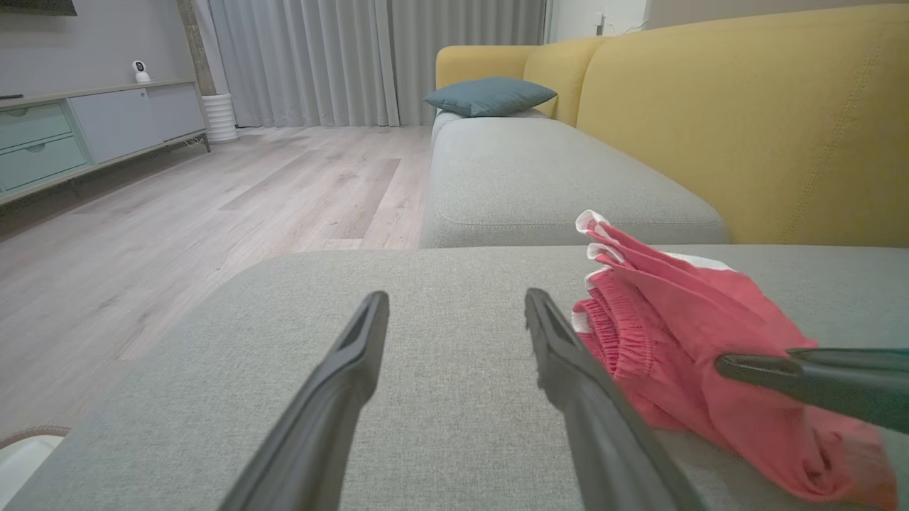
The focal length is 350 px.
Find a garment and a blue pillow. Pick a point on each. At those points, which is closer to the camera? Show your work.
Garment: at (682, 319), depth ~ 17.6 cm
Blue pillow: at (490, 96), depth ~ 154.8 cm
Compare the depths: 17.6 < 154.8
Answer: garment
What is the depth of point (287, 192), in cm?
174.1
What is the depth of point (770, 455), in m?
0.15
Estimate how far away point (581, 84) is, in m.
1.45
